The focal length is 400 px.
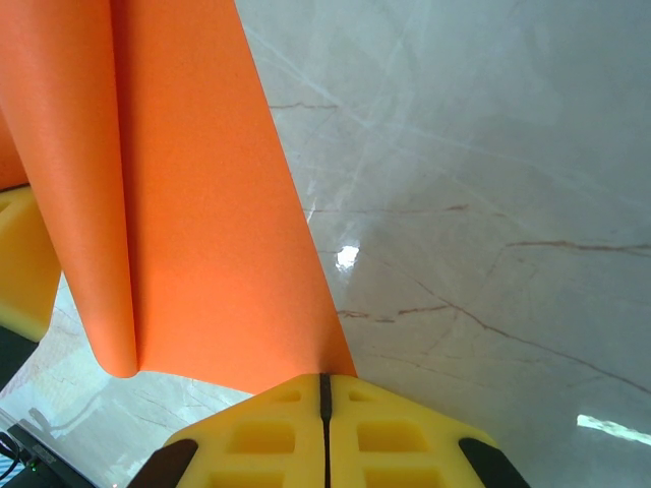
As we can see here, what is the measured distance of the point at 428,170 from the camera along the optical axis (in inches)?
2.22

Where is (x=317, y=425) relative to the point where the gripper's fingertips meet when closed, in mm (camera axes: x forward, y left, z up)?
(-26, 2, 5)

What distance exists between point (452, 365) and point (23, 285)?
104 mm

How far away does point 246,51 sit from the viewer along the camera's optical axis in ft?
0.207

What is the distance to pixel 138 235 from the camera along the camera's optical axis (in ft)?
0.341

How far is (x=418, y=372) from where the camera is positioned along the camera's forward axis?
0.249 feet

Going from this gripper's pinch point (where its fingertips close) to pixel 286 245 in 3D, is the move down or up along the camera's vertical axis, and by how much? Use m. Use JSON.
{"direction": "up", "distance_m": 0.035}

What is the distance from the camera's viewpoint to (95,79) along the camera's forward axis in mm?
71

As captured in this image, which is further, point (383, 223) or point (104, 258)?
point (104, 258)

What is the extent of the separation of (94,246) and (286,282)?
4.8cm

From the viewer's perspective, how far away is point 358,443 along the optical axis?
6.3 cm

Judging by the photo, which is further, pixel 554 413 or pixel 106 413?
pixel 106 413

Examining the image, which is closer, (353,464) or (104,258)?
(353,464)

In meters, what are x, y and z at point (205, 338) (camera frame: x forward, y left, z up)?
(0.113, 0.032, -0.026)

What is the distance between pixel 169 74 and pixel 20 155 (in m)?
0.036

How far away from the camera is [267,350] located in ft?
0.329

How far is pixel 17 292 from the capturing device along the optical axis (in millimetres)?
99

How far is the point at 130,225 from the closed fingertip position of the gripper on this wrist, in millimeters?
66

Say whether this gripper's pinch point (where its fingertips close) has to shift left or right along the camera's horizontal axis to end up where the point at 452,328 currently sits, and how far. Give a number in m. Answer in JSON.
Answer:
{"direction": "right", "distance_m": 0.021}

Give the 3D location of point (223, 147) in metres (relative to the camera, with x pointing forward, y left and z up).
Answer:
(0.075, 0.018, 0.018)

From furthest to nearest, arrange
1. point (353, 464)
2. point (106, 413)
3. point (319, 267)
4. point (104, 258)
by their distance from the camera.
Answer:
1. point (106, 413)
2. point (104, 258)
3. point (319, 267)
4. point (353, 464)

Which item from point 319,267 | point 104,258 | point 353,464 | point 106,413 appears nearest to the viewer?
point 353,464

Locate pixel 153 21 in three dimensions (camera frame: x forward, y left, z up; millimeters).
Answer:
(69, 29, 39)

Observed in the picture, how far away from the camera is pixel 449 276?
0.062 meters

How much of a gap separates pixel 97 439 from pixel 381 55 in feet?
1.013

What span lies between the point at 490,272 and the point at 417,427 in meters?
0.029
